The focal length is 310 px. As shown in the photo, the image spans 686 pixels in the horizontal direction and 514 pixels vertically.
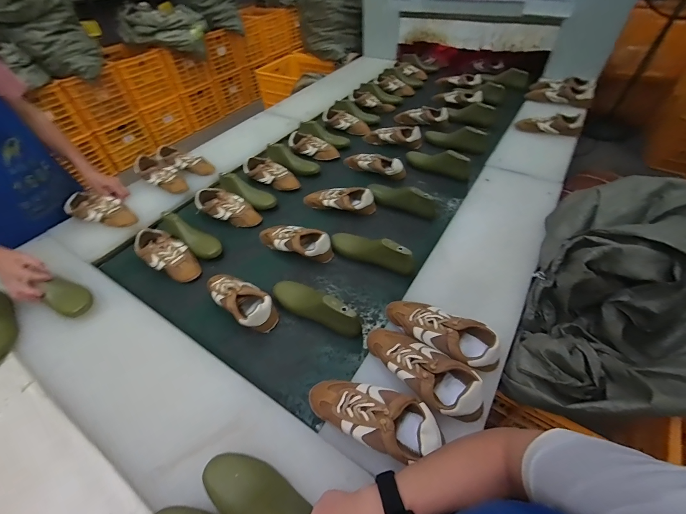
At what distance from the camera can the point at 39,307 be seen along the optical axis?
30.26 inches

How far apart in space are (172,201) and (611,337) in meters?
1.312

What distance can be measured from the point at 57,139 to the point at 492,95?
5.914 feet

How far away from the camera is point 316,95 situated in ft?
5.343

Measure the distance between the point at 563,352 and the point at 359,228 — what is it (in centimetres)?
59.9

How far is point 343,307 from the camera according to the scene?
690 mm

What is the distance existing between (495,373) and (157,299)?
80.4cm

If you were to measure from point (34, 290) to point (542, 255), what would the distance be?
1241mm

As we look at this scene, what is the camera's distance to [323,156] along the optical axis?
125.8cm

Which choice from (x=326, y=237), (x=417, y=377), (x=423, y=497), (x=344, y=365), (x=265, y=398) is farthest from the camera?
(x=326, y=237)

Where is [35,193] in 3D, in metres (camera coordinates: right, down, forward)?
(-0.940, -0.194, 0.948)

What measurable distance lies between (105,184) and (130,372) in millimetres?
720

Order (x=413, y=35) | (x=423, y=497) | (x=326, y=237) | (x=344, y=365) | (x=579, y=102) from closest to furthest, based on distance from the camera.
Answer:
(x=423, y=497) < (x=344, y=365) < (x=326, y=237) < (x=579, y=102) < (x=413, y=35)

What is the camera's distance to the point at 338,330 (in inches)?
28.13

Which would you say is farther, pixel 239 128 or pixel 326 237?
pixel 239 128

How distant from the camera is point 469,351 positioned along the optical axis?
0.643 meters

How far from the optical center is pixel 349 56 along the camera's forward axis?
2.041m

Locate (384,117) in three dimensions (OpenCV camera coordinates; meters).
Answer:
(0.204, -0.684, 1.520)

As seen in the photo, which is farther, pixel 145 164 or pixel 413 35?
pixel 413 35

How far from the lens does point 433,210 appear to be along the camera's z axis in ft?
3.097

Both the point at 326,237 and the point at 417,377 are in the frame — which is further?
the point at 326,237

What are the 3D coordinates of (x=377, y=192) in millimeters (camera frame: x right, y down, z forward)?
(118, -219, 1045)

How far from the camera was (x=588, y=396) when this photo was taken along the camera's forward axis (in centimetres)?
59.6
